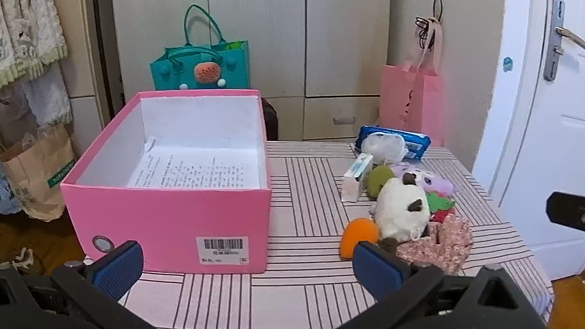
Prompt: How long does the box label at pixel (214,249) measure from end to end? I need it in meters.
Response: That's around 0.050 m.

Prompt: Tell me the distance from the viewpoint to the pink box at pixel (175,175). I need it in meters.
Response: Roughly 0.509 m from the viewpoint.

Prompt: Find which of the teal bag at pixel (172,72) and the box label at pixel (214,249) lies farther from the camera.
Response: The teal bag is deeper.

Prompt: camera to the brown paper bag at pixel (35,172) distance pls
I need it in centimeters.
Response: Somewhere near 110.2 cm.

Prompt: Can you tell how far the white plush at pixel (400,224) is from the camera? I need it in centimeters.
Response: About 34.1 cm from the camera.

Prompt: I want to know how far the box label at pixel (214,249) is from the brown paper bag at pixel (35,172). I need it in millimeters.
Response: That's roughly 1110 mm.

